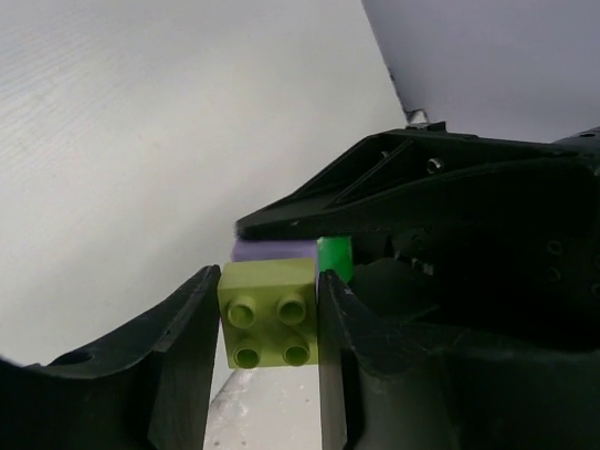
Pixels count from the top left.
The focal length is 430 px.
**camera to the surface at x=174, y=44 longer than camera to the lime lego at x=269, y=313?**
Yes

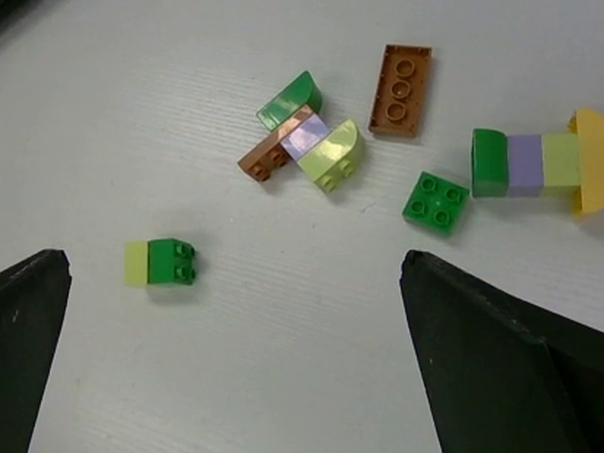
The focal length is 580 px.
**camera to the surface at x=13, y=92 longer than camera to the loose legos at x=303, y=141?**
Yes

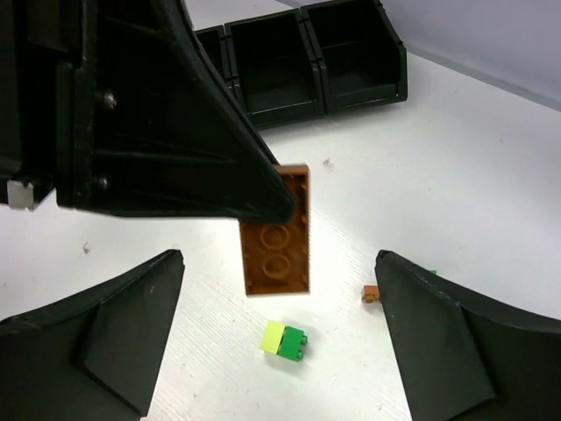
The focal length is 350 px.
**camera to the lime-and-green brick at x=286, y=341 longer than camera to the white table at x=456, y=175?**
No

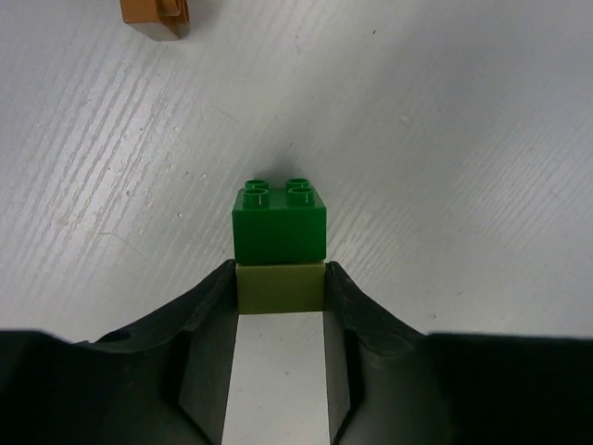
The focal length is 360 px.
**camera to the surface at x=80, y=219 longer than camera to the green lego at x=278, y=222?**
Yes

